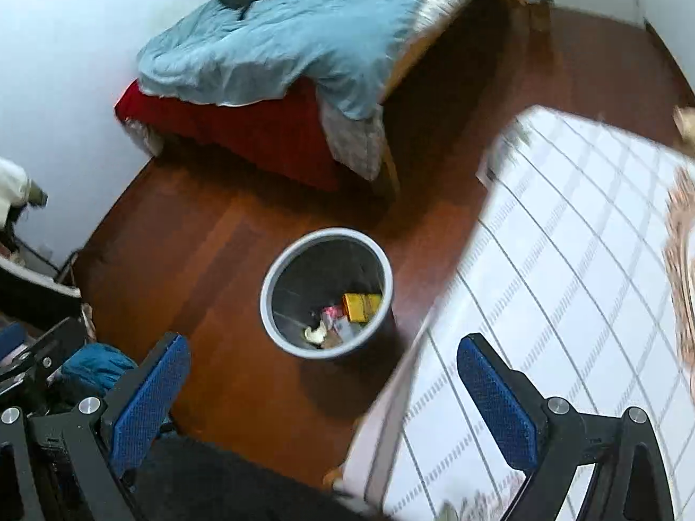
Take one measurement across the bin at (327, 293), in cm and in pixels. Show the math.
True size ≈ 24.7 cm
Opposite edges: (258, 308), (393, 281)
Size in the image = √((393 - 258)² + (308 - 281)²) = 138 px
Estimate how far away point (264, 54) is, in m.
0.650
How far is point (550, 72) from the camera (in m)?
1.043
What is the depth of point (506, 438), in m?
0.067
